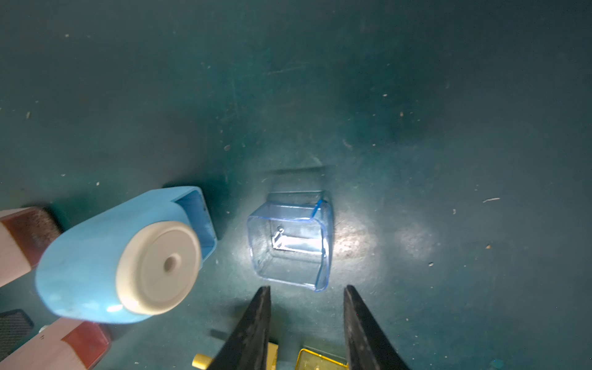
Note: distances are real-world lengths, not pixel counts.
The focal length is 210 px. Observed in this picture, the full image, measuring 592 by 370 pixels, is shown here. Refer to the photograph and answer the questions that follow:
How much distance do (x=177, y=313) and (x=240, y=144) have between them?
21.3cm

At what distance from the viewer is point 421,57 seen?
0.390ft

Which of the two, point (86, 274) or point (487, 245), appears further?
point (487, 245)

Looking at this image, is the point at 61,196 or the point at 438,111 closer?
the point at 438,111

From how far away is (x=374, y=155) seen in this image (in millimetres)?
141

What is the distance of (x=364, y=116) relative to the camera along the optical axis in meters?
0.13

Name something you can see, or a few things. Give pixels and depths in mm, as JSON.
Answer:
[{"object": "tray", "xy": [291, 240], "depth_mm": 176}]

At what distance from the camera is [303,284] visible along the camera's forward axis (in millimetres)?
182

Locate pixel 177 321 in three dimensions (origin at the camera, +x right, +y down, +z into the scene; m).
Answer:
(-0.145, 0.154, 0.248)

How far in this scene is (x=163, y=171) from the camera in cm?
18.3

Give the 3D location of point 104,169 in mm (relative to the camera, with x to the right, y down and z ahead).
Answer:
(-186, -13, 199)

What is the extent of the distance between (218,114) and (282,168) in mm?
61

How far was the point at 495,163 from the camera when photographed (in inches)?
4.99

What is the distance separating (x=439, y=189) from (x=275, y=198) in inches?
4.56

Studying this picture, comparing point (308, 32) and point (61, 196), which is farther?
point (61, 196)

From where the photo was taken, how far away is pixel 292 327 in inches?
8.18

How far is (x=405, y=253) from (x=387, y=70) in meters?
0.12

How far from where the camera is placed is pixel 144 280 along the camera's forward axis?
112 mm
